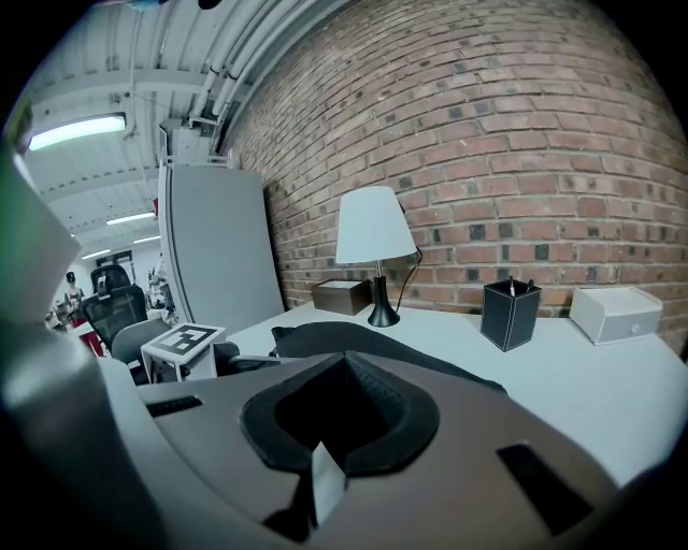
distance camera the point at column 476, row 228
14.3 inches

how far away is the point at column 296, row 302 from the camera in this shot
39.4 inches

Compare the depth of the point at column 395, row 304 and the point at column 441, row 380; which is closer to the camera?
the point at column 441, row 380

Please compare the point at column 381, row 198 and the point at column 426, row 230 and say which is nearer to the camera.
the point at column 381, row 198

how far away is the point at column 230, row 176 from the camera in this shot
27.2 inches

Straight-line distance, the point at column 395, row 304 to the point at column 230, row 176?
40.3 inches

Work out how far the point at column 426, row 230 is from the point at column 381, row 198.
7.7 inches

